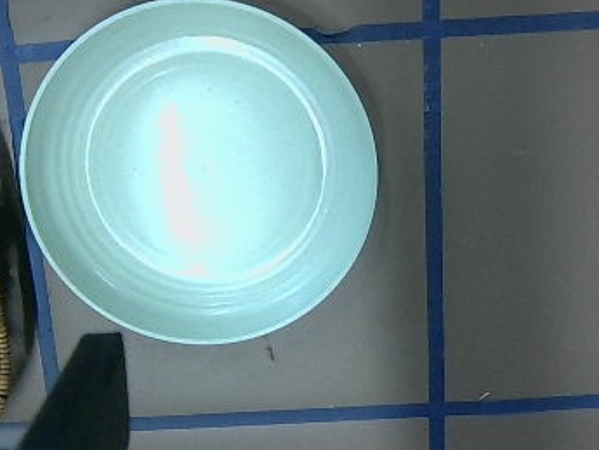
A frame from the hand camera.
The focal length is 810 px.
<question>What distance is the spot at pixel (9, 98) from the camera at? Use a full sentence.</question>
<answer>The range from the camera to the spot at pixel (9, 98) is 46.9 cm.</answer>
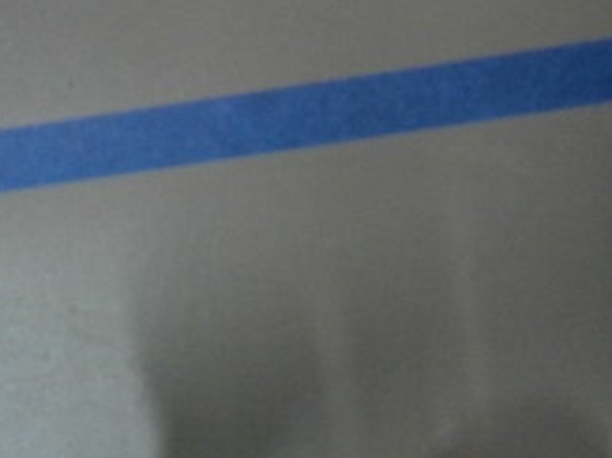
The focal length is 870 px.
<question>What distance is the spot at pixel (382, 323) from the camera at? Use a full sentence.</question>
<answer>The range from the camera to the spot at pixel (382, 323) is 15.1 cm.</answer>
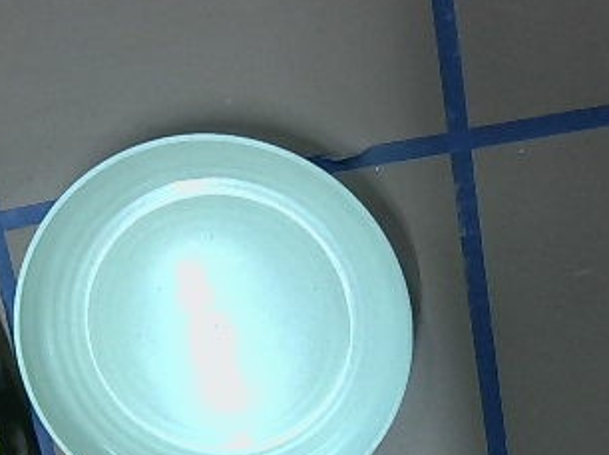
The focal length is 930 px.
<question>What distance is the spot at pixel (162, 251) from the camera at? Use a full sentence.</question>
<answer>The range from the camera to the spot at pixel (162, 251) is 46.1 cm.</answer>
